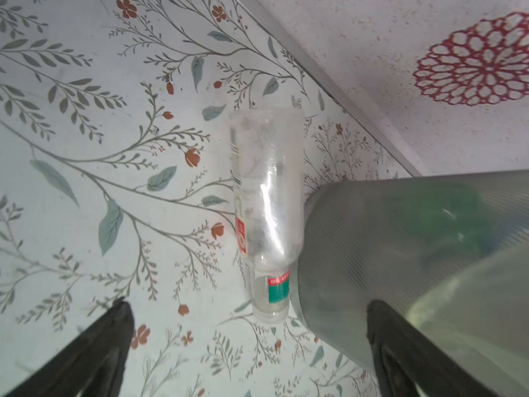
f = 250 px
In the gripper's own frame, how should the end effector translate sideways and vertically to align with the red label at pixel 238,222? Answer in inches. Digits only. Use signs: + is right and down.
(-0.5, 2.1)
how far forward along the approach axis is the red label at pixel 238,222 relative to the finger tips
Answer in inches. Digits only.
5.0
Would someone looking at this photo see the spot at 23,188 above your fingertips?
yes
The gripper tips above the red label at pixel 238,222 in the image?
no
